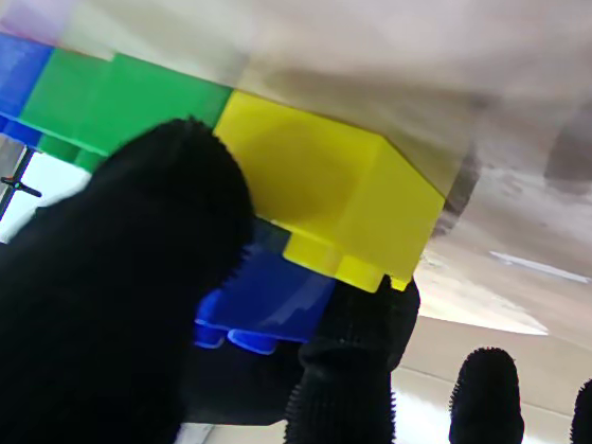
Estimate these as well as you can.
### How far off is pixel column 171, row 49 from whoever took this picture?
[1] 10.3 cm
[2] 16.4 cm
[1] 10.3 cm

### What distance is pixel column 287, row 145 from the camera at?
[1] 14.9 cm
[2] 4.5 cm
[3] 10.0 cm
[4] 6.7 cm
[3] 10.0 cm

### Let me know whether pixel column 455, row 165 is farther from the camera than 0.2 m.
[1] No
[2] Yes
[1] No

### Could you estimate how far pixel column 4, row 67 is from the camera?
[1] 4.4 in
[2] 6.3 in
[2] 6.3 in

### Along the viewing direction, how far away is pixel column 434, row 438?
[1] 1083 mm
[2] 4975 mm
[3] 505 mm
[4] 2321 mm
[3] 505 mm

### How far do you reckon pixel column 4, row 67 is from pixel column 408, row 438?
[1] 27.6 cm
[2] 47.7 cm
[2] 47.7 cm

